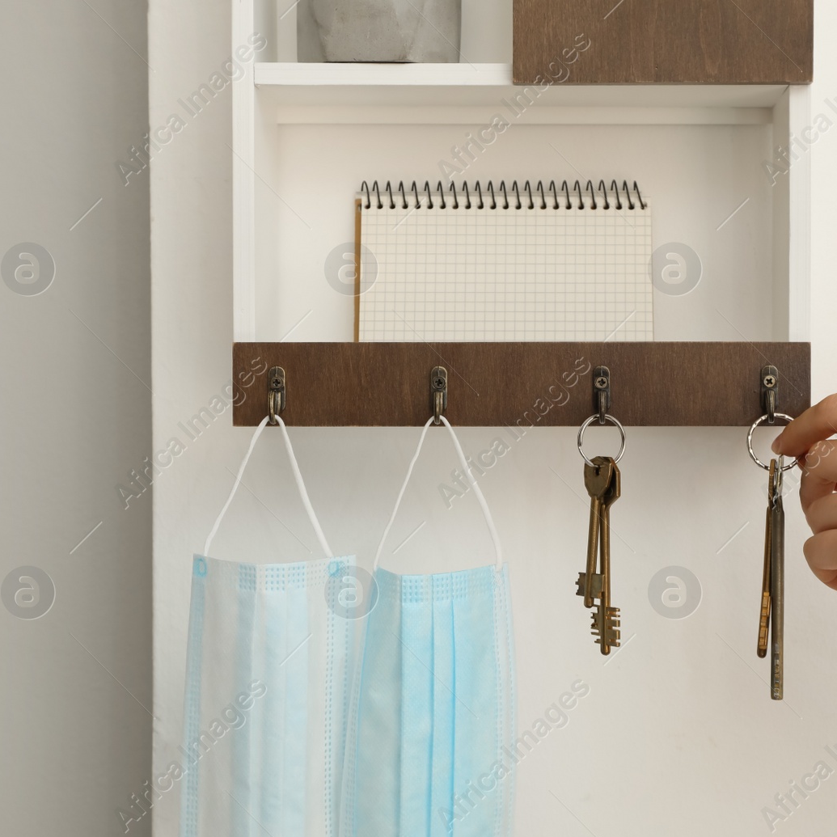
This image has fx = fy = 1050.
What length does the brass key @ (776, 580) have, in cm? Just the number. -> 12.0
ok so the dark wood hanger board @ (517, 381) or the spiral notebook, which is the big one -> dark wood hanger board
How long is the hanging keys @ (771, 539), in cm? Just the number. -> 16.8
